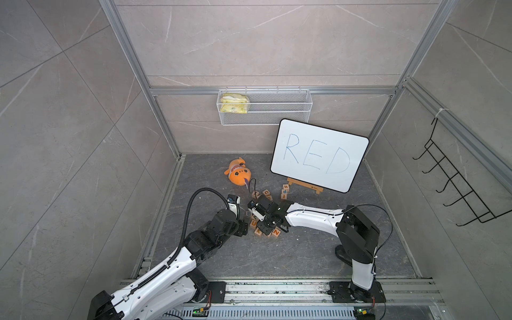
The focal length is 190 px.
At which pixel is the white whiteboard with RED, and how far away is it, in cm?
(303, 152), 97.3 cm
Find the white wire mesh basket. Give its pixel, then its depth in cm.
(246, 106), 89.4 cm
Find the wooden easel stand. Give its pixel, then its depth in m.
(318, 189), 1.010 m
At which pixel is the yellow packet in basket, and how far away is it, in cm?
(236, 103), 89.4 cm
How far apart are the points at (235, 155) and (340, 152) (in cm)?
61.8
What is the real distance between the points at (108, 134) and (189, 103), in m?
0.410
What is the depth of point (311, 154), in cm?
97.1
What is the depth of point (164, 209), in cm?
101.3
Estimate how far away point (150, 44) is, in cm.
79.8
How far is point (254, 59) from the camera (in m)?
0.843
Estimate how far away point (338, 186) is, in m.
0.971
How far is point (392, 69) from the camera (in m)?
0.884
